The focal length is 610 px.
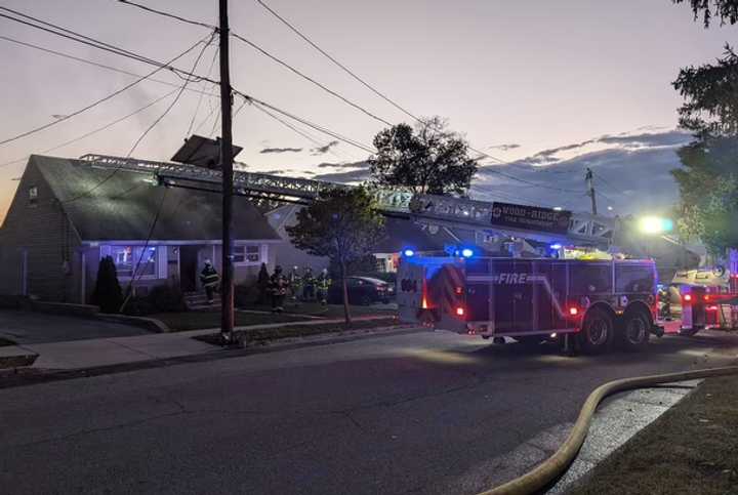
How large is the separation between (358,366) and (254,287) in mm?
15897

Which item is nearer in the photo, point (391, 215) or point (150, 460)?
point (150, 460)

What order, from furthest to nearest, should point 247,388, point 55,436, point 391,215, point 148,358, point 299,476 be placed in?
point 391,215 → point 148,358 → point 247,388 → point 55,436 → point 299,476

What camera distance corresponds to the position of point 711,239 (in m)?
30.7

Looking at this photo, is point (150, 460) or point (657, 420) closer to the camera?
point (150, 460)

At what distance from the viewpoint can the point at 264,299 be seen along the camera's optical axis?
25.9 metres

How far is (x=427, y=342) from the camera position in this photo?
47.4 ft

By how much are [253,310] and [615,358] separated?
1441 cm

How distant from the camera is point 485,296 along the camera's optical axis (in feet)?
38.2

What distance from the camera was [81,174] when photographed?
24.6 metres

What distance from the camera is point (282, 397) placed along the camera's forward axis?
8320mm

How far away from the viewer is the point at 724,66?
502 inches

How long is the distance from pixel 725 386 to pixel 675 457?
381 centimetres

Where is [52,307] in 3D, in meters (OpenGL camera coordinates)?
(-10.52, -2.01, -20.14)

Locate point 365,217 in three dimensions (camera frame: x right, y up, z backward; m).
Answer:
(-0.10, 0.87, -17.67)

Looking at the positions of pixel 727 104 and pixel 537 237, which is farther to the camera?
pixel 537 237

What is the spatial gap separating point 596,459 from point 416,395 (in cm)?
307

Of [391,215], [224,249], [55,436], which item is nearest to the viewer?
[55,436]

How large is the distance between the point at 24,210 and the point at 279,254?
15386 millimetres

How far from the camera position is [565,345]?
12414 mm

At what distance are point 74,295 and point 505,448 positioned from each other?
19.8m

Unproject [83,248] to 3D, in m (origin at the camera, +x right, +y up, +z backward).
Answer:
(-10.08, -0.04, -21.38)

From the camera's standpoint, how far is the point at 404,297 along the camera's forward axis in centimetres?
1305
